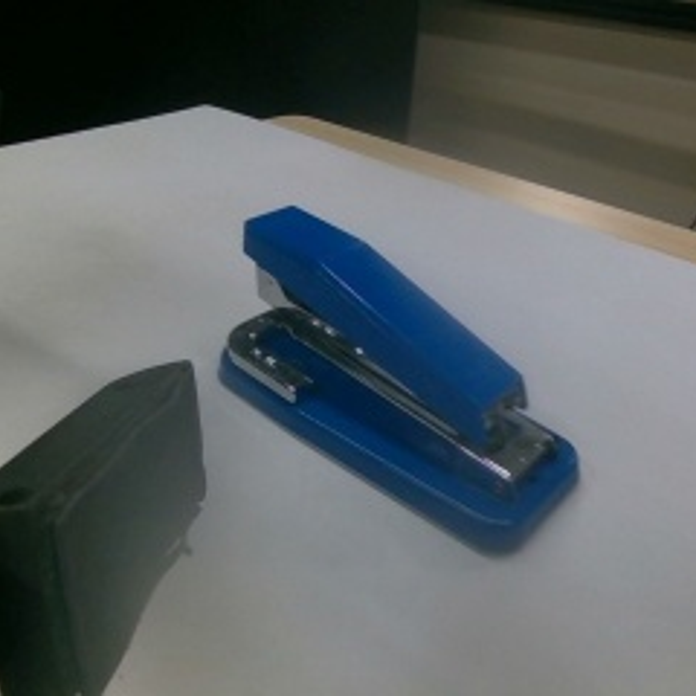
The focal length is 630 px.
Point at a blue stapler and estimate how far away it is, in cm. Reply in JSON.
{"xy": [358, 363], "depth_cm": 20.7}
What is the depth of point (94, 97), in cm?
77.6
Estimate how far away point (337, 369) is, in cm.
21.1
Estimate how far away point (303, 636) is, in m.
0.15
